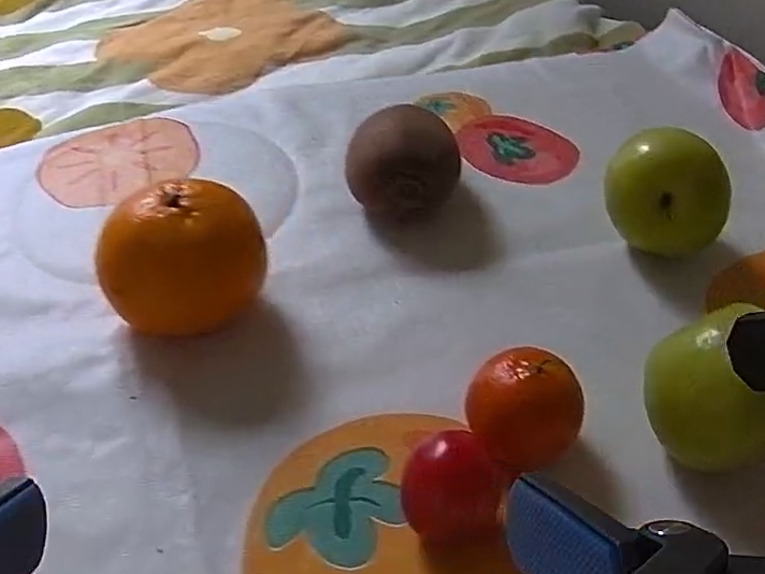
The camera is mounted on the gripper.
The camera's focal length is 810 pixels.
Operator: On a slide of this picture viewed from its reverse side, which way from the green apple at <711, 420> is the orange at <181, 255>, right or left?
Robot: right
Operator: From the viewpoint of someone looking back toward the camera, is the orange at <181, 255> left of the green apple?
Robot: no
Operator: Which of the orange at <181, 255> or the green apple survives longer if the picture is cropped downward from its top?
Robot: the green apple
